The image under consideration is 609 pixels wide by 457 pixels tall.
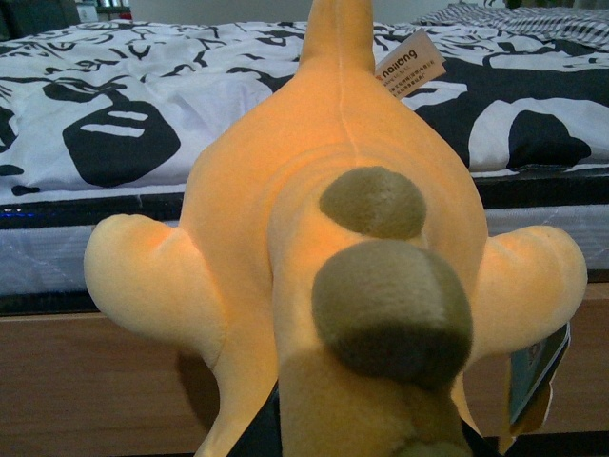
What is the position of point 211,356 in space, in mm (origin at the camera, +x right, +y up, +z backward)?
(-28, -37, -113)

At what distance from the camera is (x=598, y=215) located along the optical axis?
10.11 inches

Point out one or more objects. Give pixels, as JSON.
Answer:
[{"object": "plush toy", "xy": [343, 248]}]

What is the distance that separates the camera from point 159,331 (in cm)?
11.5

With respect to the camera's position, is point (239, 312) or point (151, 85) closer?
point (239, 312)

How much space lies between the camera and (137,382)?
28.5 cm

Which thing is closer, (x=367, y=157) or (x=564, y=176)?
(x=367, y=157)

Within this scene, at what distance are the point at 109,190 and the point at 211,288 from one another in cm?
16.3

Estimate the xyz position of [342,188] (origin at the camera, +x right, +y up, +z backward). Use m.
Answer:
(0.007, 0.008, -0.068)

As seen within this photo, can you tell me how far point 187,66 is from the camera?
1.554 ft

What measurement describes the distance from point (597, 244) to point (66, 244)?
362mm

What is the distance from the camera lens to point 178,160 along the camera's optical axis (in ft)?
0.779

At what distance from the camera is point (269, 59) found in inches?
19.53

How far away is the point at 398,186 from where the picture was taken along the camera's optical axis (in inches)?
2.60

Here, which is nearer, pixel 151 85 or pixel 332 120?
pixel 332 120

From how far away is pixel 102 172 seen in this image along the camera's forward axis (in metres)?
0.233

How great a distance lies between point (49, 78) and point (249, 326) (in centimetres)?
41.7

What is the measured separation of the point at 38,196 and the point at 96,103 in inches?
3.74
